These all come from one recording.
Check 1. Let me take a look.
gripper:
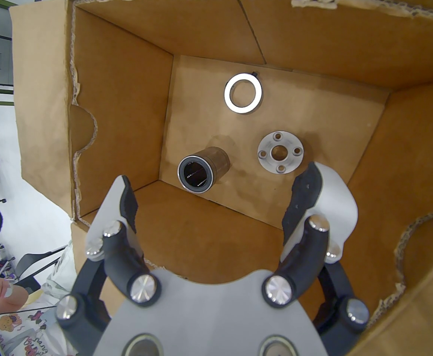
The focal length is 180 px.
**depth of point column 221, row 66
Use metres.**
0.237 meters

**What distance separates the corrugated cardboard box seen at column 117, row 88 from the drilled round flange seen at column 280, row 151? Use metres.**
0.214 meters

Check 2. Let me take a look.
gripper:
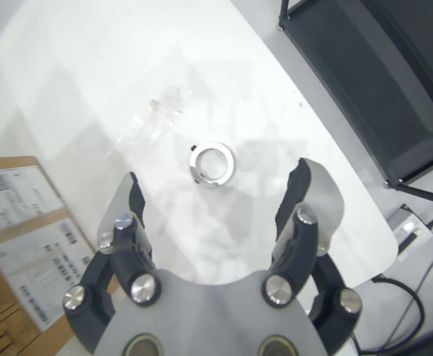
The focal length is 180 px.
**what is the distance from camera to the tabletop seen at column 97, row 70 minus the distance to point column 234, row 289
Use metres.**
0.155 meters

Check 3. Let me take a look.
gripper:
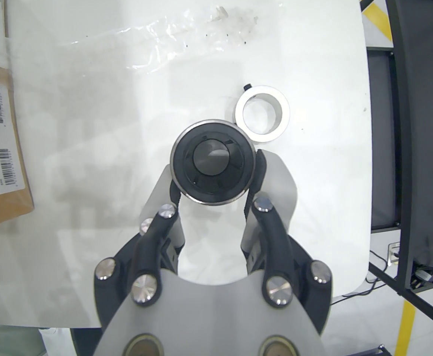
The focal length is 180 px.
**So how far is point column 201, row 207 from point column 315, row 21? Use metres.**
0.218 meters

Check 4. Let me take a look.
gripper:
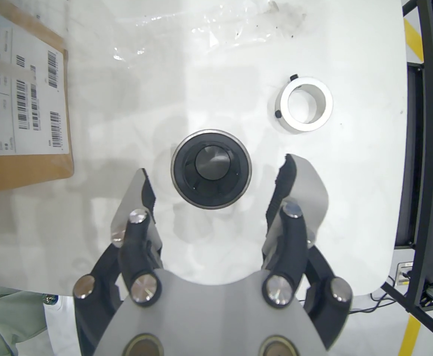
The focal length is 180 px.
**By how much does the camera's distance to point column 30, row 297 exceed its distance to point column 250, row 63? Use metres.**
0.376 meters

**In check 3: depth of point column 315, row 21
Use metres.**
0.154 meters

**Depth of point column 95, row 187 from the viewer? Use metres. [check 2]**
0.245 meters

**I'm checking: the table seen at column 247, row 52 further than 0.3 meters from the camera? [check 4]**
no

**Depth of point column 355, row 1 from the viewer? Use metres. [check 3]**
0.151 meters

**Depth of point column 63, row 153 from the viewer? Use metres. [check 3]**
0.165 meters

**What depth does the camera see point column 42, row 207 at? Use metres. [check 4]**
0.189 meters

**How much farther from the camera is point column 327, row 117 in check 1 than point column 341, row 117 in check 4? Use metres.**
0.038 meters

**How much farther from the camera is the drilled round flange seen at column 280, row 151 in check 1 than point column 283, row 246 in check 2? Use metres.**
0.155 meters

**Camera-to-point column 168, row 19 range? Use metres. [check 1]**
0.133 meters

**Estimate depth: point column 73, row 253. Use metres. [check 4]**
0.196 meters

